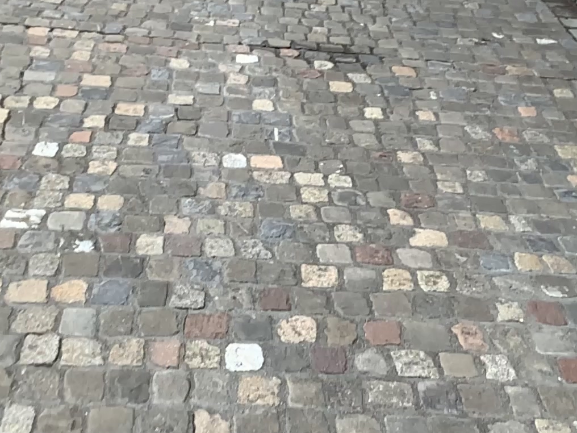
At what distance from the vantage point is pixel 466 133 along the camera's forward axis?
3157 millimetres

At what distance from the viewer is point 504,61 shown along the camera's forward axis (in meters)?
3.76

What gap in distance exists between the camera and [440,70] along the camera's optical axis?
11.8ft

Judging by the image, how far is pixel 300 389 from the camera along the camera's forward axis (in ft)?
6.67

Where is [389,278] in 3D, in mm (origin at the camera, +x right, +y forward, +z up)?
(265, 2416, -162)

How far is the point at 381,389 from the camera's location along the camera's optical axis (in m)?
2.07

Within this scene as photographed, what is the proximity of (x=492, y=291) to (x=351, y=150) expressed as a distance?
76 centimetres

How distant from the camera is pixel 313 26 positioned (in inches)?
151

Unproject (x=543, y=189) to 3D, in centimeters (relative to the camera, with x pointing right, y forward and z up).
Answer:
(80, 289, 9)

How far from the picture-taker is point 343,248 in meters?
2.51

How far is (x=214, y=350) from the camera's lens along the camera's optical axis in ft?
6.92

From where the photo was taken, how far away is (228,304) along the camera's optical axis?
2.26m

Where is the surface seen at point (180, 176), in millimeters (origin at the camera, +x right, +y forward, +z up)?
(-326, 2735, 121)
